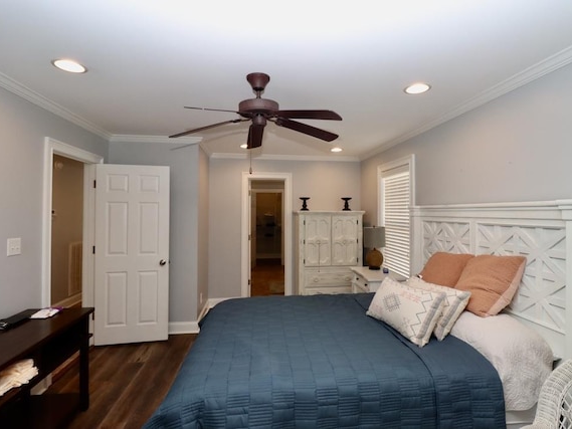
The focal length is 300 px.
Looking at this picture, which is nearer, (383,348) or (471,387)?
(471,387)

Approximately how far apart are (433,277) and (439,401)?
113cm

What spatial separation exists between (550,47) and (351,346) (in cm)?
204

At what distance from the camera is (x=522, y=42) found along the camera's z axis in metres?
1.58

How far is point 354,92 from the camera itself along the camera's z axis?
90.4 inches

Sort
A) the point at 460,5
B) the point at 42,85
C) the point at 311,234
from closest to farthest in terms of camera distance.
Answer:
the point at 460,5
the point at 42,85
the point at 311,234

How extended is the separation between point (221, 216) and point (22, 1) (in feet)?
11.5

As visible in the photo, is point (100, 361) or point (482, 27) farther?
point (100, 361)

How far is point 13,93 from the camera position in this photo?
7.45ft

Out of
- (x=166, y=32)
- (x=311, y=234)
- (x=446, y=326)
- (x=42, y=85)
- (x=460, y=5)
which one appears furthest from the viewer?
(x=311, y=234)

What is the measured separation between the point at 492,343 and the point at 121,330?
3565 mm

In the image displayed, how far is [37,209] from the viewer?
8.36 ft

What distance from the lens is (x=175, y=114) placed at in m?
2.88

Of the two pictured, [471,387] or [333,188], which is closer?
[471,387]

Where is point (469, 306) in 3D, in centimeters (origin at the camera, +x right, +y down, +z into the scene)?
(121, 61, 194)

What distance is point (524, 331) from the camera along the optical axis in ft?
5.52

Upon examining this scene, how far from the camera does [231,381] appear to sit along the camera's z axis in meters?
1.49

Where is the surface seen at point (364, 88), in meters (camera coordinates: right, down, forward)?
(0.59, -0.93, 2.22)

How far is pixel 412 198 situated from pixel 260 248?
718 cm

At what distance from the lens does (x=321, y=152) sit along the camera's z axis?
456cm

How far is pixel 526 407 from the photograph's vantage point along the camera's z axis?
1540mm

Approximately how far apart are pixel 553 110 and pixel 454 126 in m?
0.90

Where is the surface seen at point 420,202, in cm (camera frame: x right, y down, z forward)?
(147, -13, 322)
